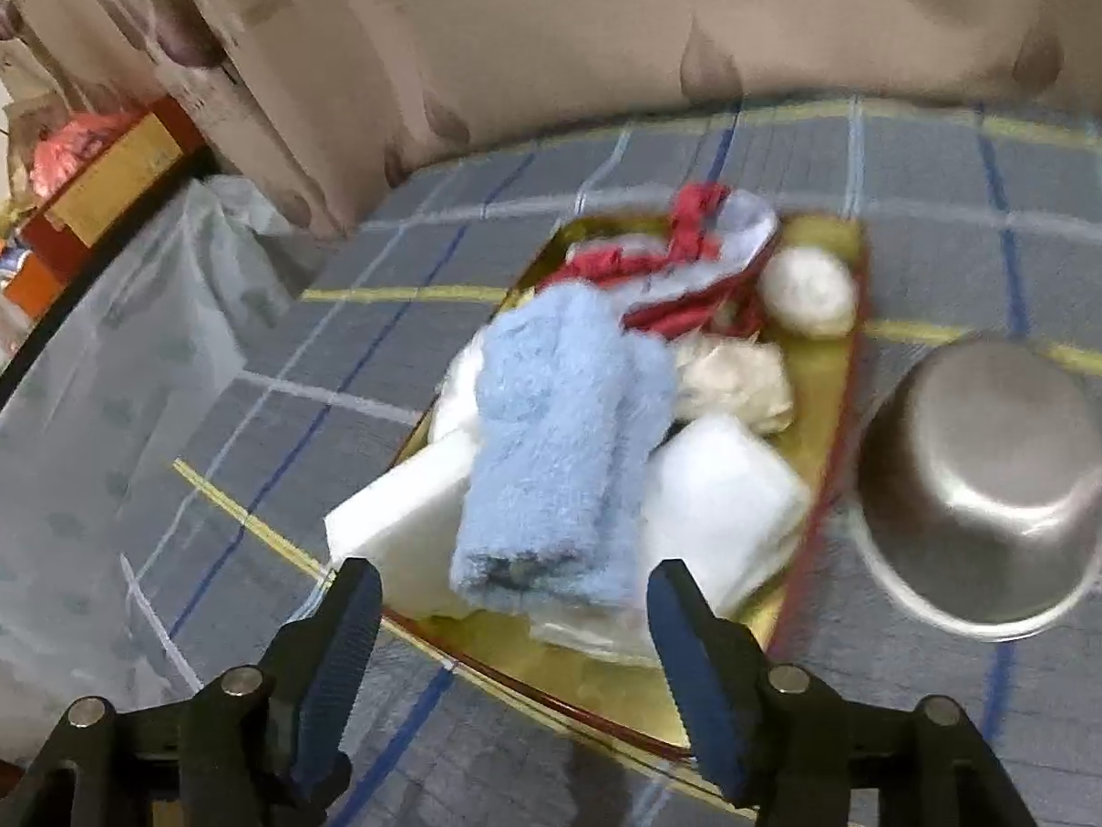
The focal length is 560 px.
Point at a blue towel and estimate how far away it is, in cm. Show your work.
Pixel: (573, 396)
Edge pixels: (483, 438), (645, 462)
Apparent span = √((645 − 483)² + (462 − 438)²) = 164 px
Actual span ≈ 5.2 cm
Distance from the camera = focal length × actual span / apparent span = 560 × 5.2 / 164 = 17.8 cm
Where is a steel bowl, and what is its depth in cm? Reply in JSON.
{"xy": [979, 515], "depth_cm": 13.0}
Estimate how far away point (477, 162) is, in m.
0.564
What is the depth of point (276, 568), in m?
0.314
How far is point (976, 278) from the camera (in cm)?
21.4
